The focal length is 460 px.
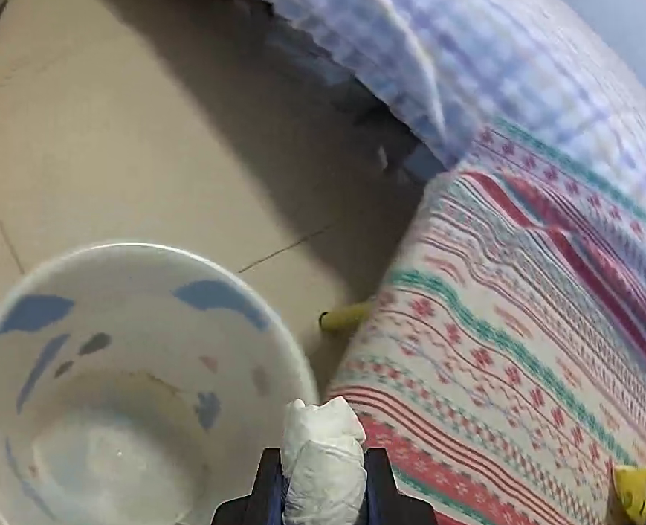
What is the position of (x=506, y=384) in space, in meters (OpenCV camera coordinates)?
(0.128, 0.080, 0.290)

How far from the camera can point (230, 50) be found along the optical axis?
0.89m

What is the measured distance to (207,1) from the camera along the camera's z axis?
3.202 feet

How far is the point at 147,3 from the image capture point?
0.88 metres

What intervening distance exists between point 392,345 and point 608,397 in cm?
24.1

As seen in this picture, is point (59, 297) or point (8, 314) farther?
point (59, 297)

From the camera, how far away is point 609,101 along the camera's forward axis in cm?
49.2

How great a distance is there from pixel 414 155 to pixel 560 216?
1.832 ft

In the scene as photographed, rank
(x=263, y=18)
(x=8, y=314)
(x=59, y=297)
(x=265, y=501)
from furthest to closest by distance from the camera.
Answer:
(x=263, y=18) → (x=59, y=297) → (x=8, y=314) → (x=265, y=501)

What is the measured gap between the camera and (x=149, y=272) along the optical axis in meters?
0.24

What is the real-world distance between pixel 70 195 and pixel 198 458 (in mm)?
422

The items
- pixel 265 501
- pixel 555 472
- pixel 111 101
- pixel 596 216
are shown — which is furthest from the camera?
pixel 111 101

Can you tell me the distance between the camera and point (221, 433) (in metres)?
0.32

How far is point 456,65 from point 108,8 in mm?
769

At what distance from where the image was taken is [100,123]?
0.65 metres

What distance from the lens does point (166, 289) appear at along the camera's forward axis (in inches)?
10.18

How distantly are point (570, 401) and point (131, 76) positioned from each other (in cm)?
81.9

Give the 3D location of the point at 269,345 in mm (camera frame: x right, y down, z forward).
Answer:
(-30, 46, 251)

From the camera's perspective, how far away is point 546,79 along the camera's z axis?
467mm

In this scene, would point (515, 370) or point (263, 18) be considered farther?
point (263, 18)

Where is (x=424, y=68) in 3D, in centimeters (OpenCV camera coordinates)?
(11.9, -23.8, 50.8)

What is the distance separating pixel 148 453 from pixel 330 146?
66.7cm

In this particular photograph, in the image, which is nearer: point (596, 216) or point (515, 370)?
point (515, 370)
